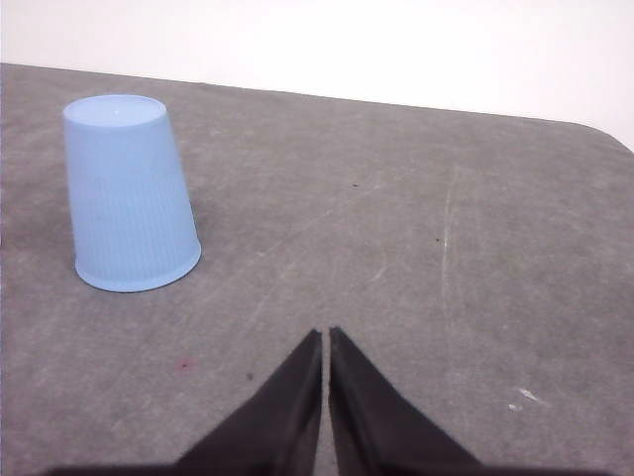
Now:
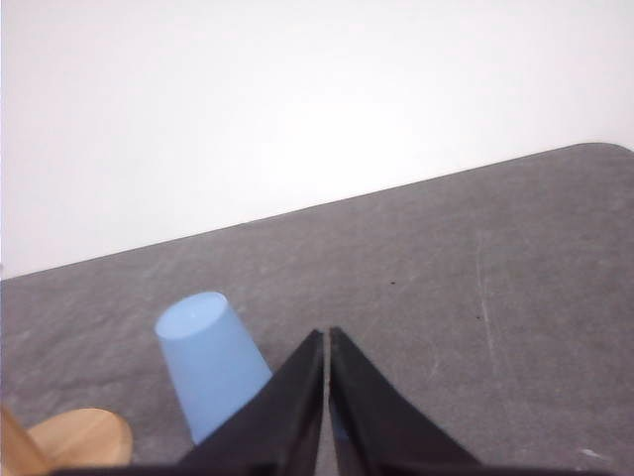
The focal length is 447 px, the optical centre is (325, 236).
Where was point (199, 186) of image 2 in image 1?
[165, 21]
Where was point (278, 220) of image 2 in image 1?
[244, 93]
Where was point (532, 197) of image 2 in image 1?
[518, 153]
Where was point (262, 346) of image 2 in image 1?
[191, 199]
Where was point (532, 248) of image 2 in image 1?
[508, 196]
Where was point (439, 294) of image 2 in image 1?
[402, 208]
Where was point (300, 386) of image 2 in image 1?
on the gripper
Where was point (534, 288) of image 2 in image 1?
[502, 230]
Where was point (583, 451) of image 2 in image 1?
[521, 391]
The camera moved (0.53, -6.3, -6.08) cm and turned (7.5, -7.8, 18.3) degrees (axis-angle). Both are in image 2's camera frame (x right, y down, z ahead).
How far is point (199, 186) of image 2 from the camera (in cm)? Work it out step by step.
In image 1: (165, 21)
Lens distortion: small
Corrected for the turn = (165, 21) rotated by (-7.5, 7.8, -18.3) degrees = (191, 142)
Disparity in y = 142 - 186 = -44 px
Pixels from centre = 142 - 236 = -94 px
Depth = (focal length * move down - pixels from centre * move ahead) / disparity = (447 * (-6.3) - (-94) * (-6.08)) / (-44) = (-2816.1 - 571.52) / (-44) = -3387.62 / (-44) = 77.0 cm
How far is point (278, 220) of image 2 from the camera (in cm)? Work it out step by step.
In image 1: (244, 93)
Lens distortion: small
Corrected for the turn = (244, 93) rotated by (-7.5, 7.8, -18.3) degrees = (277, 178)
Disparity in y = 178 - 220 = -42 px
Pixels from centre = 178 - 236 = -58 px
Depth = (focal length * move down - pixels from centre * move ahead) / disparity = (447 * (-6.3) - (-58) * (-6.08)) / (-42) = (-2816.1 - 352.64) / (-42) = -3168.74 / (-42) = 75.4 cm
